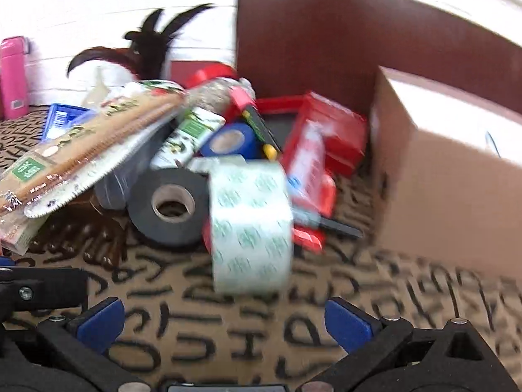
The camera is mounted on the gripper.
If the robot picked up the pale tape roll at [251, 213] and set it down at the black tape roll at [168, 205], would the object move farther from the camera or closer to the camera? -> farther
Which way, left or right, should the pale tape roll at [251, 213] be dragged across the image to reach the black tape roll at [168, 205]? -> left
Is the pale tape roll at [251, 213] narrow enough for the jaws at an opening of 10 centimeters? -> yes
